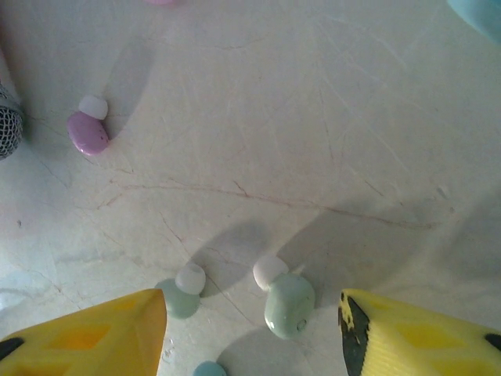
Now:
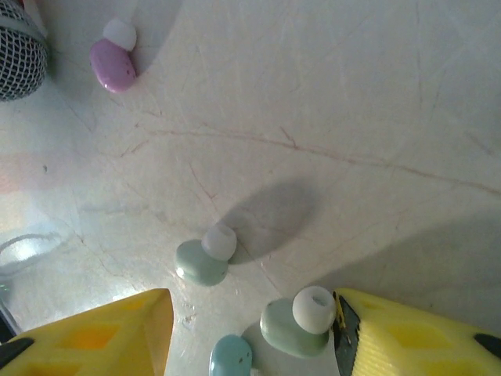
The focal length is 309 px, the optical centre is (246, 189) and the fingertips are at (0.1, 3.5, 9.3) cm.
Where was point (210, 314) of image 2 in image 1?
[187, 345]
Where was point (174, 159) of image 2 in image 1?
[146, 209]
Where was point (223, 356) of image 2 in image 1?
out of view
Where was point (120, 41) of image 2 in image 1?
[94, 113]
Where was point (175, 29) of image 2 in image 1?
[142, 102]
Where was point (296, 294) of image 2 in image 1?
[258, 317]
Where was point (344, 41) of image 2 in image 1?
[274, 115]
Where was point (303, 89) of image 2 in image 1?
[247, 150]
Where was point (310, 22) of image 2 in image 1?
[248, 100]
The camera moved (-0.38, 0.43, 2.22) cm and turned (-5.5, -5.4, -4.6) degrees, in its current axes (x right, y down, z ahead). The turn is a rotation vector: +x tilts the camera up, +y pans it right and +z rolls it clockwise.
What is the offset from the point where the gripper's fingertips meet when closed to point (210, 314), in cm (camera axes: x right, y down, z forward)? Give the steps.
In image 1: (187, 345)
Lens distortion: small
Without the rotation = (187, 345) rotated by (5.5, 5.4, 4.6) degrees = (208, 304)
Shift in y = 304 - 314 = -10 px
Pixels from centre = 304 - 189 = 115 px
Depth = (focal length * move down - pixels from centre * move ahead) / shift = (309 * 0.43 - 115 * 2.22) / (-10) = (132.87 - 255.3) / (-10) = -122.43 / (-10) = 12.2 cm
Right of the camera = (x - centre x) * depth / focal length = (210 - 246) * 12.2 / 309 = -1.4 cm
Down from the camera = (y - centre y) * depth / focal length = (314 - 189) * 12.2 / 309 = 4.9 cm
Offset = (right, down, depth) - fingertips = (-1.4, 4.9, 12.2) - (0.1, 3.5, 9.3) = (-1.5, 1.4, 2.9) cm
Is that point where the fingertips would close? no
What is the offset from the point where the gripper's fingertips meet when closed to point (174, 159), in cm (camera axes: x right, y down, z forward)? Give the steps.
In image 1: (146, 209)
Lens distortion: small
Without the rotation = (146, 209) rotated by (5.5, 5.4, 4.6) degrees = (177, 172)
Shift in y = 172 - 159 = 13 px
Pixels from centre = 172 - 189 = -17 px
Depth = (focal length * move down - pixels from centre * move ahead) / shift = (309 * 0.43 - (-17) * 2.22) / 13 = (132.87 - (-37.74)) / 13 = 170.61 / 13 = 13.1 cm
Right of the camera = (x - centre x) * depth / focal length = (174 - 246) * 13.1 / 309 = -3.1 cm
Down from the camera = (y - centre y) * depth / focal length = (159 - 189) * 13.1 / 309 = -1.3 cm
Offset = (right, down, depth) - fingertips = (-3.1, -1.3, 13.1) - (0.1, 3.5, 9.3) = (-3.2, -4.8, 3.8) cm
Is that point where the fingertips would close? no
